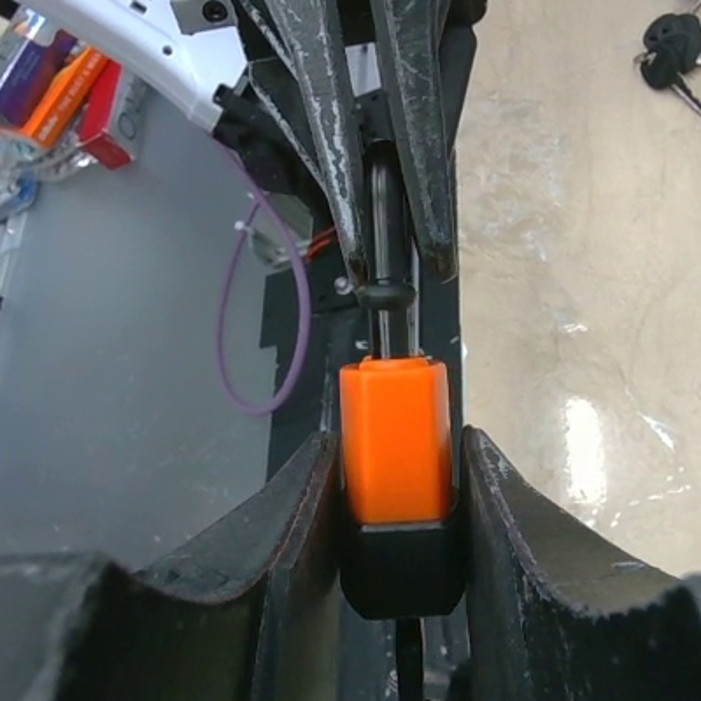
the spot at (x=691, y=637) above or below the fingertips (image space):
below
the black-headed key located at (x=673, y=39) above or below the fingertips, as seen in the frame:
above
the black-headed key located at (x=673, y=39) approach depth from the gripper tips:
37 cm
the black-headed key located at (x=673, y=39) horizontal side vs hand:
right
